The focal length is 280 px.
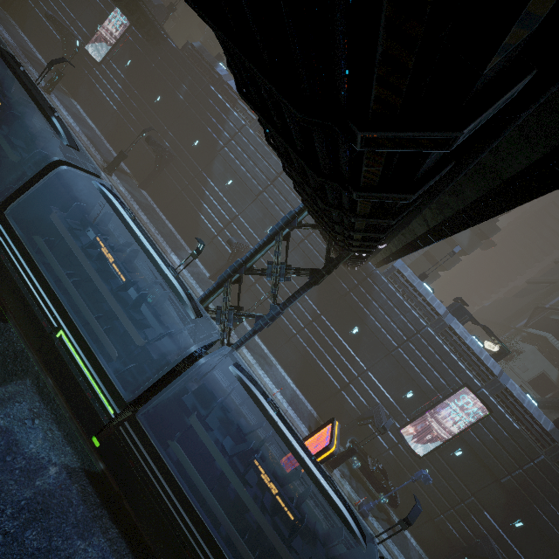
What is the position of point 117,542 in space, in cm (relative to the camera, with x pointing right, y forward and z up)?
(-506, 873, -822)

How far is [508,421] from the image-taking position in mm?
21031

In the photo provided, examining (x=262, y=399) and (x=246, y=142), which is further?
(x=246, y=142)

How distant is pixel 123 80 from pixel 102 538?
37.4 meters

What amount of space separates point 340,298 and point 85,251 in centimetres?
1920

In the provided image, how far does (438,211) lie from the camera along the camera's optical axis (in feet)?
21.2

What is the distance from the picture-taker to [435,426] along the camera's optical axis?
22406 mm

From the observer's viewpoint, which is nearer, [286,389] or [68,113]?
[286,389]

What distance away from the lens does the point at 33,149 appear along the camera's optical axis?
11750mm

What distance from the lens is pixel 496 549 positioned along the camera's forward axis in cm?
2023

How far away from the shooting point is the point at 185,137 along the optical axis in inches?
1101

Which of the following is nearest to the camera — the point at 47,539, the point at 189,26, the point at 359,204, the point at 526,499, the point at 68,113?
the point at 359,204

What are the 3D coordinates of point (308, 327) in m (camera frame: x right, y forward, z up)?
(2.58, 24.67, -4.20)

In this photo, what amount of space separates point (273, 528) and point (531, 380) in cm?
4515

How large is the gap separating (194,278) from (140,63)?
2433cm

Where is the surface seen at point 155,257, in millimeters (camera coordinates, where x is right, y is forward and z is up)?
(-4248, 9539, 760)

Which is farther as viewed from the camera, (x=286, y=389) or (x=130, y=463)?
(x=286, y=389)

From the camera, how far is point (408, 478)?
892 inches

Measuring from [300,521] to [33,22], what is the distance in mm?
53501

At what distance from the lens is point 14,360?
9945 mm

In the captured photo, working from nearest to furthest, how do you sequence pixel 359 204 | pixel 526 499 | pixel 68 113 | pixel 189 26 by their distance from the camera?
pixel 359 204, pixel 526 499, pixel 68 113, pixel 189 26

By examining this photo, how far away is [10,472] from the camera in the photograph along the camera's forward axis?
7.95 metres

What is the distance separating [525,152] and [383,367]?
22.6 meters
